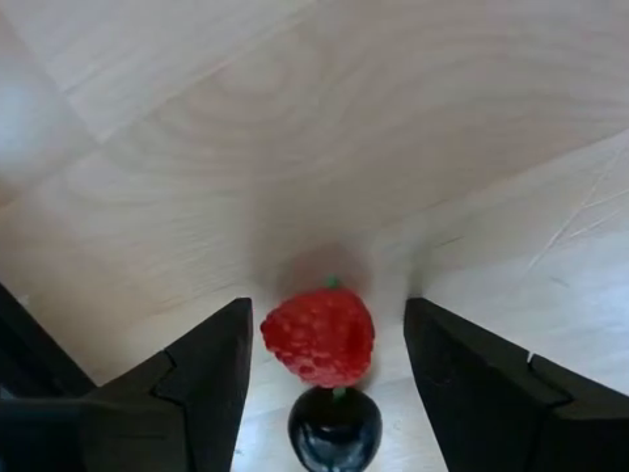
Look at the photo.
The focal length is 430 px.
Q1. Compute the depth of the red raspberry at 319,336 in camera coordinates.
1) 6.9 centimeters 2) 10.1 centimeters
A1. 2) 10.1 centimeters

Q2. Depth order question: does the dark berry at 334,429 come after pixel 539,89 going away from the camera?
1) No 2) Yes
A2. 2) Yes

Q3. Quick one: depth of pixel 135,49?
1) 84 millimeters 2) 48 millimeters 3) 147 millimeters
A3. 1) 84 millimeters

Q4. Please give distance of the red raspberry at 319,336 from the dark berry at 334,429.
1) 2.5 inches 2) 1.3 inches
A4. 2) 1.3 inches

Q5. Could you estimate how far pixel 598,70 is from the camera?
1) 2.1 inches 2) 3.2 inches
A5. 2) 3.2 inches

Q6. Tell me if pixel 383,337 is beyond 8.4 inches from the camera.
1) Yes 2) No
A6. 2) No

